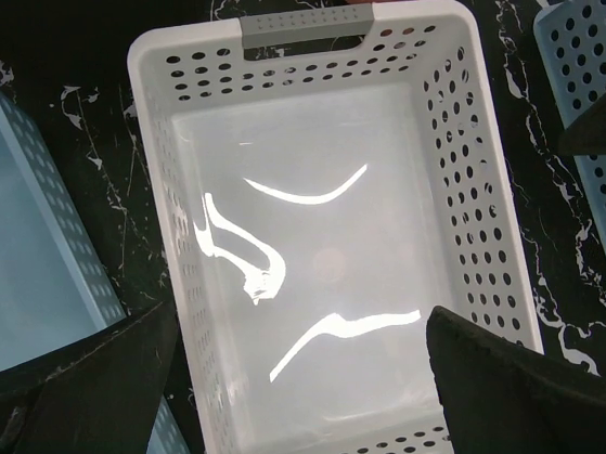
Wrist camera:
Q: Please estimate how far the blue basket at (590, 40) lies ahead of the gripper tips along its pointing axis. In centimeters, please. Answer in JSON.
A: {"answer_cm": 24.4}
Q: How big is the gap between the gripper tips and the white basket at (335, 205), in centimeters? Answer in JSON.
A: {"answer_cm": 19.0}
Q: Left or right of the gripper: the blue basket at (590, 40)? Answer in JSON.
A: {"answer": "right"}
